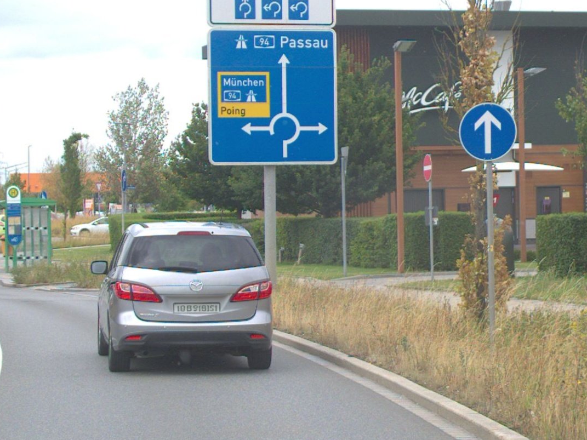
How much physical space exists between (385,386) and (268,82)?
1805 centimetres

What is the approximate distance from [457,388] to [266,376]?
3.49 metres

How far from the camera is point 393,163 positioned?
185ft

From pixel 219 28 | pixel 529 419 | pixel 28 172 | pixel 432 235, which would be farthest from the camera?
pixel 28 172

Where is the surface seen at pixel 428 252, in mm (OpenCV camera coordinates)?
(3566, 847, 49580)

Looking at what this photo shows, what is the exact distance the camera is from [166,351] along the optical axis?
1923 cm

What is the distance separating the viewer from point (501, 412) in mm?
14277

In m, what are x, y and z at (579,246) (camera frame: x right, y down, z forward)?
(6.25, 0.58, 41.04)

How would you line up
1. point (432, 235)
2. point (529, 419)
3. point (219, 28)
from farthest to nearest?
1. point (432, 235)
2. point (219, 28)
3. point (529, 419)

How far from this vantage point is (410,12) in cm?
7272

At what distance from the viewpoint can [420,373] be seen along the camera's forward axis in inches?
709

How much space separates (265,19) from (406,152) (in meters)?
21.0

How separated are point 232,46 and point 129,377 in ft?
55.9

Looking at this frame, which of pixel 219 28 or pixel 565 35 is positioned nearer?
pixel 219 28

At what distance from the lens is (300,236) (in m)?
60.3

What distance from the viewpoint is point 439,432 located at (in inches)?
553

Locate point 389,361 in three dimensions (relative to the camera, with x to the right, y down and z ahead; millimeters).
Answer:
(1023, 1499, 19984)

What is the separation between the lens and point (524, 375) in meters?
15.8

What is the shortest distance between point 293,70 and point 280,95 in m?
0.52

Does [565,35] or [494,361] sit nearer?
[494,361]

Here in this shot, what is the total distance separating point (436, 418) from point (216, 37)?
21710 millimetres

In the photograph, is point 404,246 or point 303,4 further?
point 404,246

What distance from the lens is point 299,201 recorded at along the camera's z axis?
188 ft
